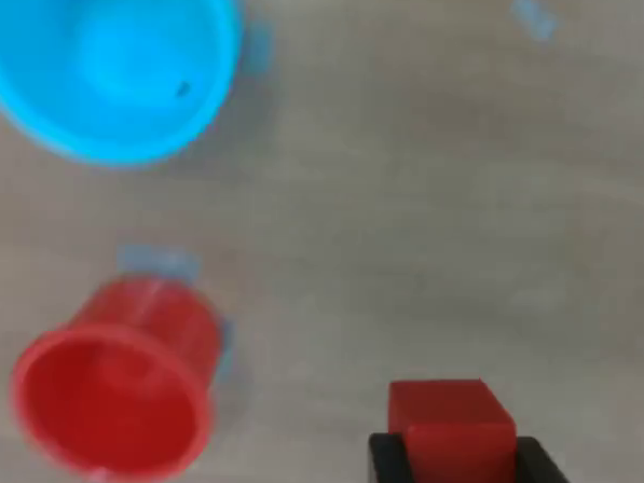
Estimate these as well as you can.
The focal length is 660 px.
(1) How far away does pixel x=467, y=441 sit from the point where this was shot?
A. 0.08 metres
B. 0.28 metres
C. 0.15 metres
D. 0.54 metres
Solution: C.
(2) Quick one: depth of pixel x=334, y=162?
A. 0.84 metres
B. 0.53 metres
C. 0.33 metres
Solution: C.
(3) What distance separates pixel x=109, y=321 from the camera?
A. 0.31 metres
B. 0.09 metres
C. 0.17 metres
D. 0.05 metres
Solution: A.
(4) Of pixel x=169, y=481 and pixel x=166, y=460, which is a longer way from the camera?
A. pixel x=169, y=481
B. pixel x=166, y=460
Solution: A.
